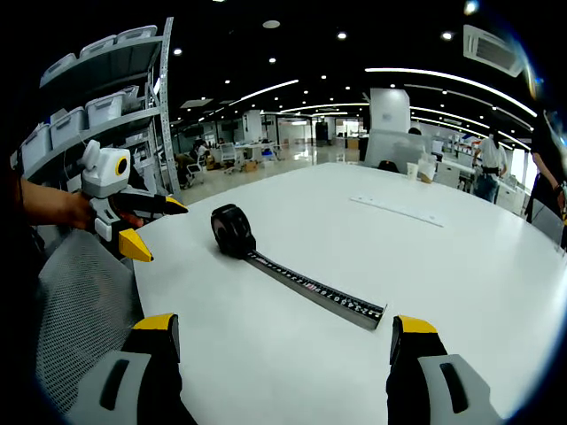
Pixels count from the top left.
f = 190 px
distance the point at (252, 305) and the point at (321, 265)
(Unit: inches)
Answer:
5.0
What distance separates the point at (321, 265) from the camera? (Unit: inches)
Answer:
11.6
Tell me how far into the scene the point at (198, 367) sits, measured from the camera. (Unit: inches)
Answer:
5.7
